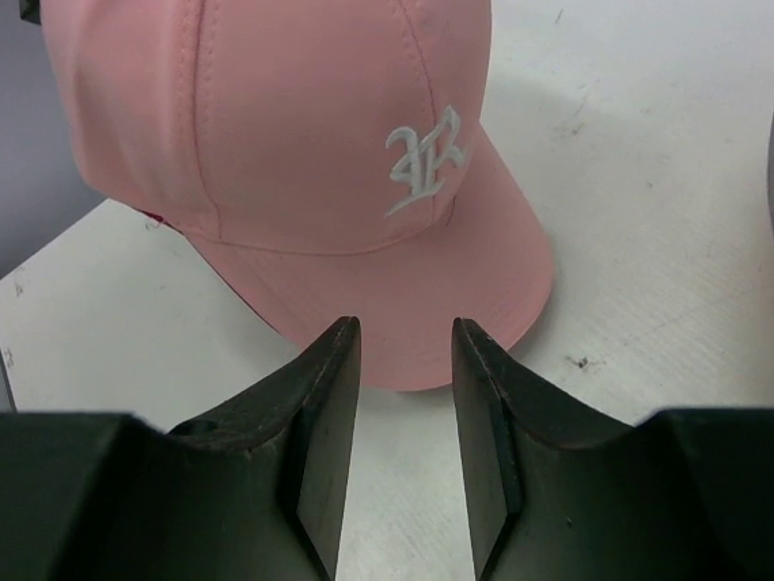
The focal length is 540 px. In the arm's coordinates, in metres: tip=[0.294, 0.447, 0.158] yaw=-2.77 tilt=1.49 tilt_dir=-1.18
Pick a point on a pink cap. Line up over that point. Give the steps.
Pink cap: at (270, 88)
Where the gripper would land: (488, 458)
Error right in the picture ≈ -0.029 m
Error up in the picture ≈ 0.066 m
Picture right, in the arm's axes = (cos(yaw), sin(yaw)) = (cos(-2.77), sin(-2.77)) = (-0.932, -0.363)
Picture up, in the arm's axes = (-sin(yaw), cos(yaw)) = (0.363, -0.932)
Move = error right * picture right + error up * picture up = -0.029 * (-0.932, -0.363) + 0.066 * (0.363, -0.932) = (0.051, -0.051) m
Goal = tip + move = (0.294, 0.447) + (0.051, -0.051) = (0.345, 0.396) m
Distance to move = sqrt(0.051^2 + (-0.051)^2) = 0.072 m
Lined up already (within 0.02 m)? 0.072 >= 0.02, so no
